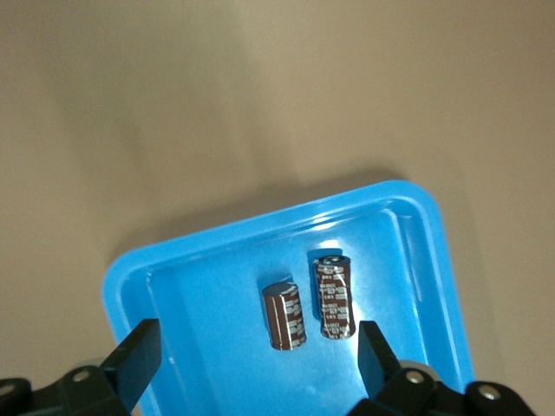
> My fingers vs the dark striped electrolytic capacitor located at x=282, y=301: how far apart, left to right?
Right 0.012m
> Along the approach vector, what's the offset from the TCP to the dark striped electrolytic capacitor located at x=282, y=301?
0.088m
